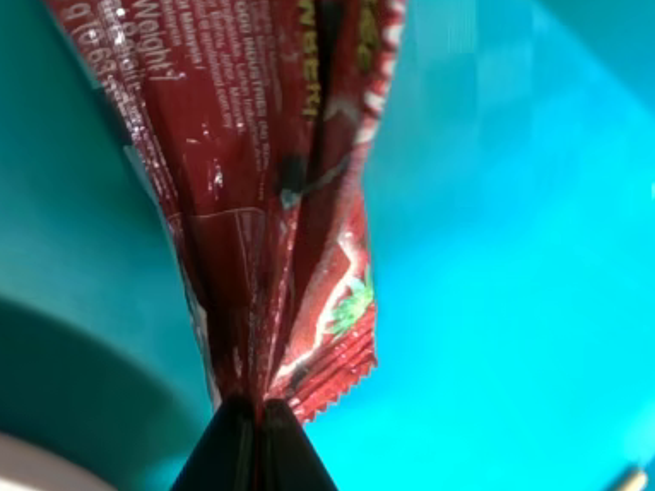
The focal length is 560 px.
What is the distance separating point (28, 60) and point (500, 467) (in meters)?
0.164

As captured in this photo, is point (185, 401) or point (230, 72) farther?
point (185, 401)

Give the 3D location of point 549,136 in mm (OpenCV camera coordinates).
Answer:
(48, -24, 127)

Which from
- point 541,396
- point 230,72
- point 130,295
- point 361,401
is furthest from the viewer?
point 541,396

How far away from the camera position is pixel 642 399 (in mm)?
183

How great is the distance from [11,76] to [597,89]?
0.383 feet

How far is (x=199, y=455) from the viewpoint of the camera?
71mm

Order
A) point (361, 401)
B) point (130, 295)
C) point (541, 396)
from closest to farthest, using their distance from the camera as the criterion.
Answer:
point (130, 295) → point (361, 401) → point (541, 396)

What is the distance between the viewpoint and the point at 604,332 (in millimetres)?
163

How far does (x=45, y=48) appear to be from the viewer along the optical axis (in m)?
0.083

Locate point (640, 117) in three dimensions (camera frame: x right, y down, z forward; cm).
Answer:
(7.0, -2.9, 13.3)

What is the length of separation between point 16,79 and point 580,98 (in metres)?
0.112

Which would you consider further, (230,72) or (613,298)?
(613,298)

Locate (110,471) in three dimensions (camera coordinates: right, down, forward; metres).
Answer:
(-0.049, 0.051, 0.122)

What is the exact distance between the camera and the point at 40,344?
104 millimetres

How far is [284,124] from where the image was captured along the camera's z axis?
0.270 feet

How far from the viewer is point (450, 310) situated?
0.139 metres

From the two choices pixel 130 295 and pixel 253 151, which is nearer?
pixel 253 151

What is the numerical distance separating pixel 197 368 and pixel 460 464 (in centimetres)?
8.8

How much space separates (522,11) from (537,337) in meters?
0.084

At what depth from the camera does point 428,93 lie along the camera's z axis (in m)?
0.112

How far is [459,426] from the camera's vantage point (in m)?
0.159

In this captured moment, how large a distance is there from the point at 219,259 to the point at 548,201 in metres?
0.085
